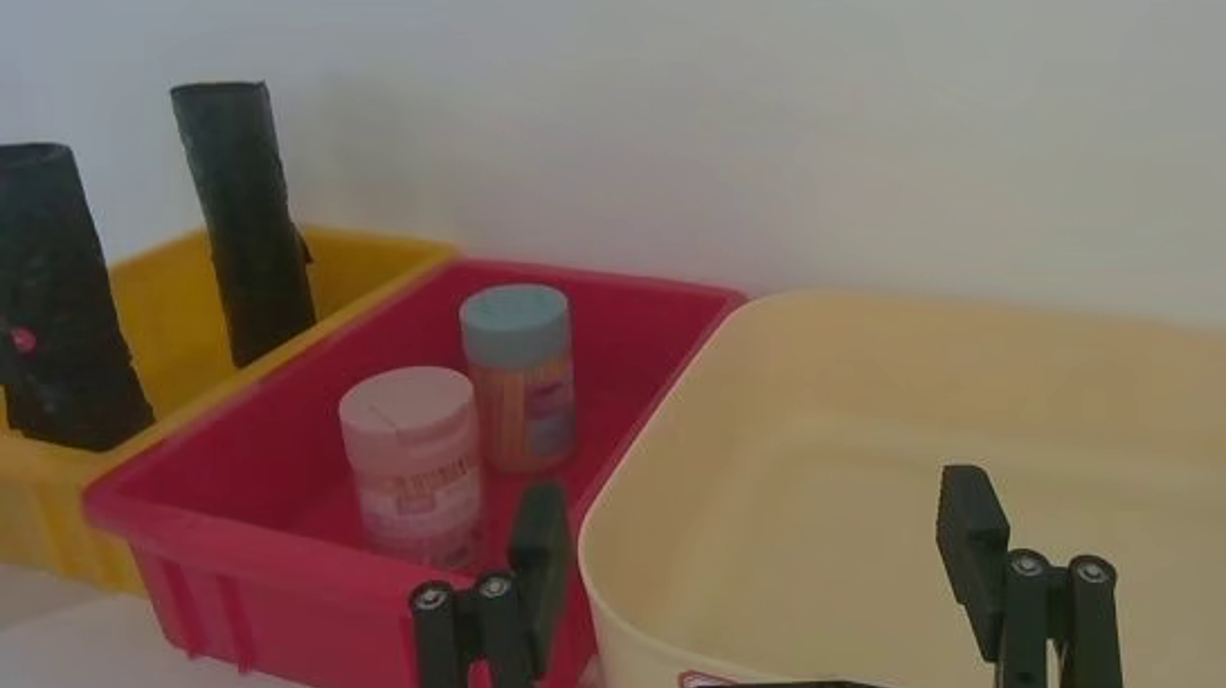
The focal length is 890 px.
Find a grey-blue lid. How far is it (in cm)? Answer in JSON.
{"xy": [518, 324], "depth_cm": 38.8}
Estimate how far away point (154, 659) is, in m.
0.32
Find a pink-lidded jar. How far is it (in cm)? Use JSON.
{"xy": [408, 419], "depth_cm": 31.7}
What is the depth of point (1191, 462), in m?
0.40
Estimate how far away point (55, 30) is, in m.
0.56
